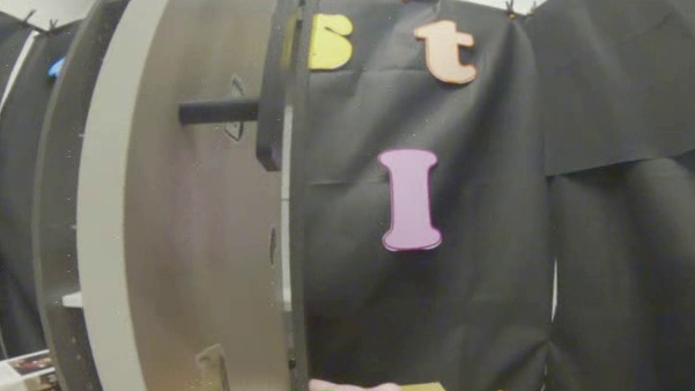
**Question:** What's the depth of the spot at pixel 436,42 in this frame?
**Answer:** 1.051 m.

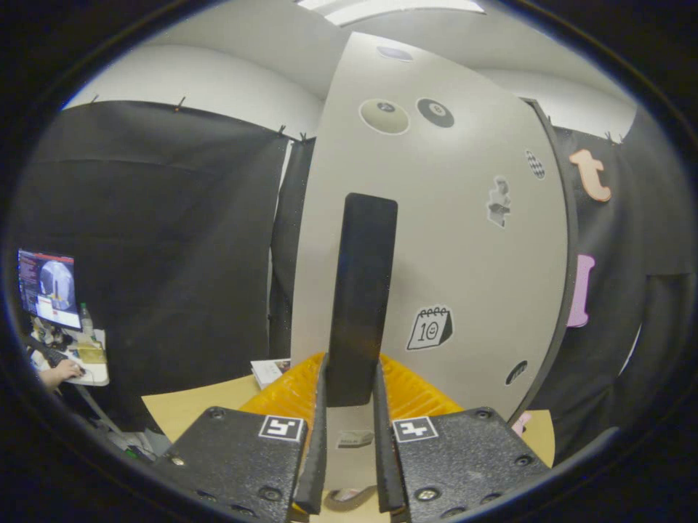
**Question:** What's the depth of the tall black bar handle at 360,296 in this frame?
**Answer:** 0.125 m.

